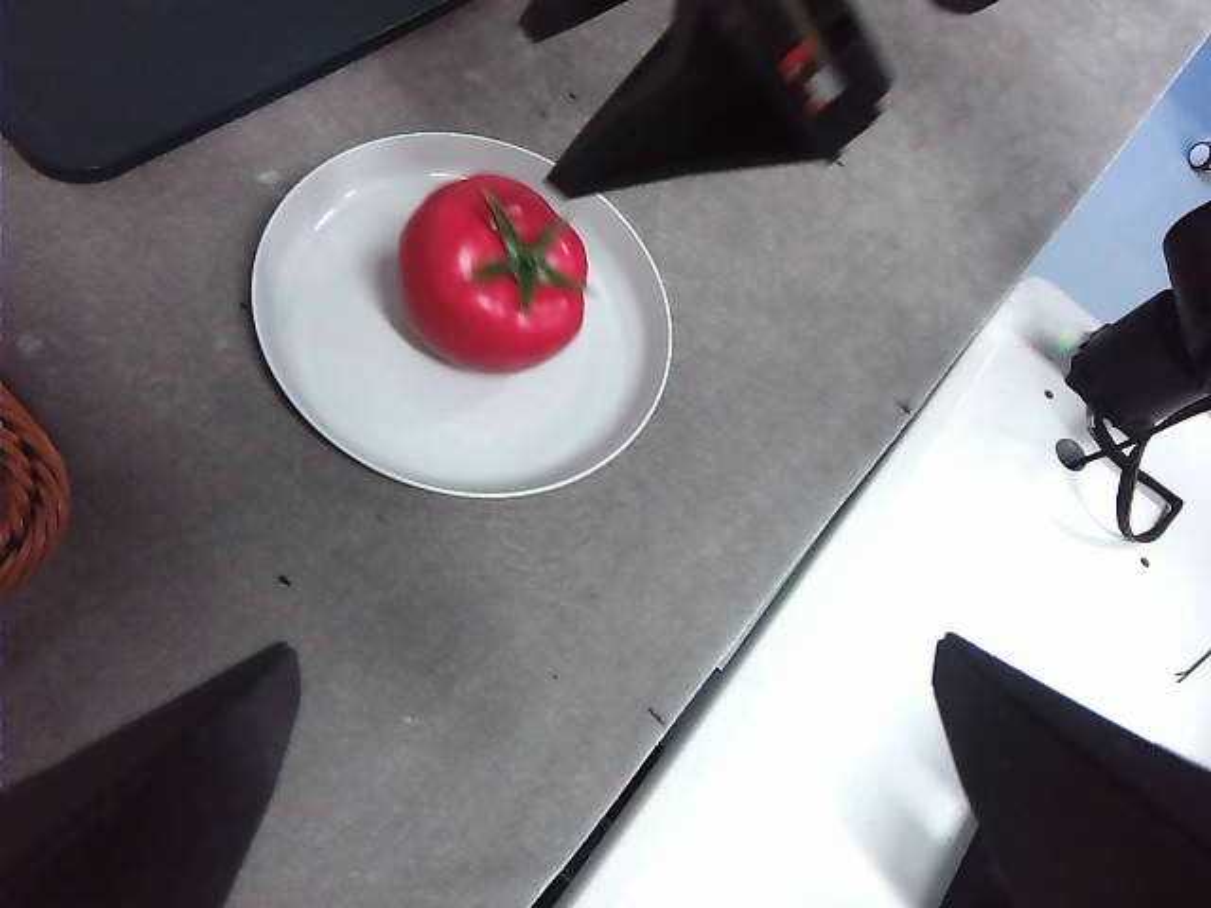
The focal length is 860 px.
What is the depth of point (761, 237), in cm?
48.2
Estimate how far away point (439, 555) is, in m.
0.359
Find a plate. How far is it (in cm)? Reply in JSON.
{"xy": [360, 381], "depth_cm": 37.3}
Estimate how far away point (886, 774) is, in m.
0.383
